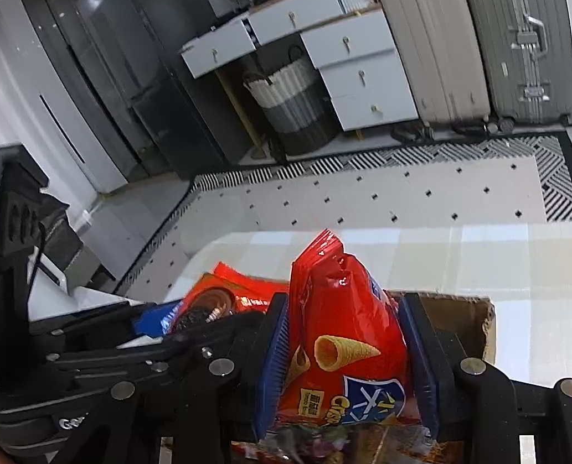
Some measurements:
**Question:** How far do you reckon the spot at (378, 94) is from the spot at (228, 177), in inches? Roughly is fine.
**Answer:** My estimate is 44 in.

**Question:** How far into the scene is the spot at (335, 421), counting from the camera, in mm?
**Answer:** The depth is 95 mm.

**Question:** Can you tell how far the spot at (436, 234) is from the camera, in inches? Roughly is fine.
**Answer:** The depth is 14 in.

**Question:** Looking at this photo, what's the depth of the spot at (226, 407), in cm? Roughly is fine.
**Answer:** 7 cm, roughly.

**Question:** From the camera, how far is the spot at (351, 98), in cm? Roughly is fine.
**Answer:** About 159 cm.

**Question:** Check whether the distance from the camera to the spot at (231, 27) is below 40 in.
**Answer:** no

